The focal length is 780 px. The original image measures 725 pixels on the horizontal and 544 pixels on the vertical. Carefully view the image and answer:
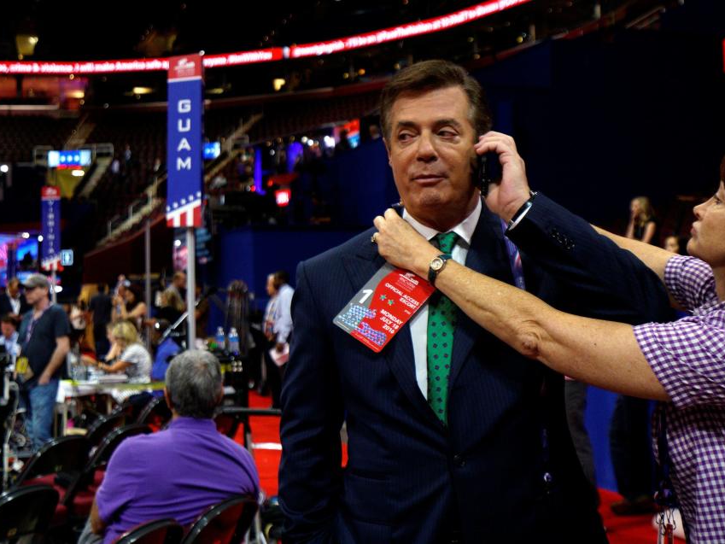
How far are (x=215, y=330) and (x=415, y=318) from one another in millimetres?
12500

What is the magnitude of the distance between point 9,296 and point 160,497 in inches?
460

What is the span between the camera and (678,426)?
1199 mm

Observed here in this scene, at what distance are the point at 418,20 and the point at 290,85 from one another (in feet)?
17.7

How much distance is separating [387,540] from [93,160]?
22450mm

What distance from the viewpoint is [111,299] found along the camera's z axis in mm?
13467

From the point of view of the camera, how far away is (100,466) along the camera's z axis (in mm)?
4131

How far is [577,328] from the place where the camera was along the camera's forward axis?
116 centimetres

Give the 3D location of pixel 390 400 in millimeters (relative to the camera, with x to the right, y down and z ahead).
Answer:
(48, 215, 1301)

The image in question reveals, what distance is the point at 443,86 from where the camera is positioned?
1.40m

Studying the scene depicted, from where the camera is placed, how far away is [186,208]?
466 centimetres

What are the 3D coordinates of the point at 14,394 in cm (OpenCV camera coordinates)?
(-329, 115, 755)

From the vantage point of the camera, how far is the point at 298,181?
49.2 ft

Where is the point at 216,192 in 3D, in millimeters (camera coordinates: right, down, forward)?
(-3008, -1644, 16247)

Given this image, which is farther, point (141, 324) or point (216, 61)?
point (216, 61)

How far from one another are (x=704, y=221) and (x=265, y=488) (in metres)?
4.42

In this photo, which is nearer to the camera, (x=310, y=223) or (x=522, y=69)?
(x=522, y=69)

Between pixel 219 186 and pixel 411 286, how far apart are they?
16.9 m

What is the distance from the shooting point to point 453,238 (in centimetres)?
142

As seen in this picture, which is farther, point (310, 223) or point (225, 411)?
point (310, 223)

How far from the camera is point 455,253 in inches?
56.3

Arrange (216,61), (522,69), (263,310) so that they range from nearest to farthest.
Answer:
(522,69)
(263,310)
(216,61)

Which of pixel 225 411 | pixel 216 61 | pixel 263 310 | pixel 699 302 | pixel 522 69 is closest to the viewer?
pixel 699 302
